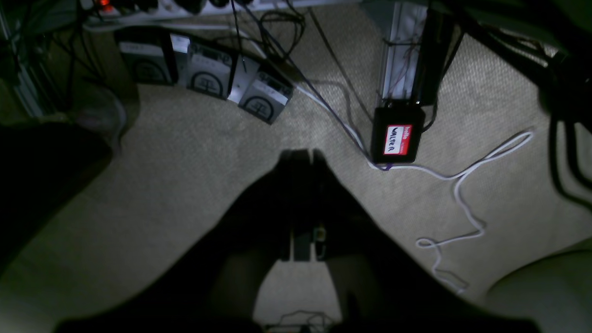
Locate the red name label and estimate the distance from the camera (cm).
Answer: column 397, row 140, 58.5 cm
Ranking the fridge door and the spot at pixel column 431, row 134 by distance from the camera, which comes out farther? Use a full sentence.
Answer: I'd need a view that shows the fridge door, and this one doesn't.
